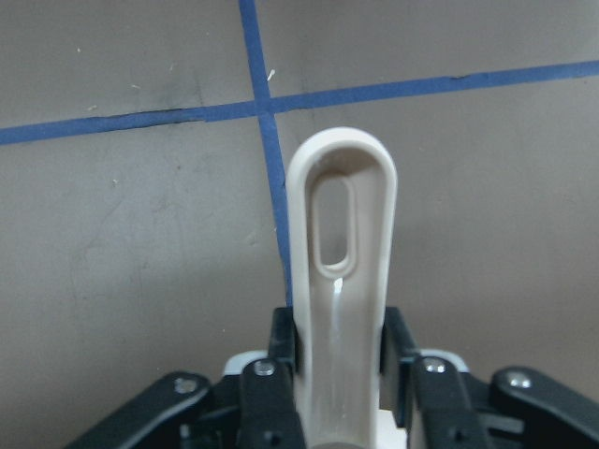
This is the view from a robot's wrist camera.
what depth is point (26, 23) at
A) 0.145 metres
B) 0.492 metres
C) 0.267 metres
C
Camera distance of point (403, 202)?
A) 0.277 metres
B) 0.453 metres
A
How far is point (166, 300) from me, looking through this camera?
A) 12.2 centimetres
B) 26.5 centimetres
B
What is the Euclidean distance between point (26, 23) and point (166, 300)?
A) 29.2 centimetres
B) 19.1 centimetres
B
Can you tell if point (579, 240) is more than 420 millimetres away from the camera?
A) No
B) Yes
A
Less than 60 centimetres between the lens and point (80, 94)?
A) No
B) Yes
B
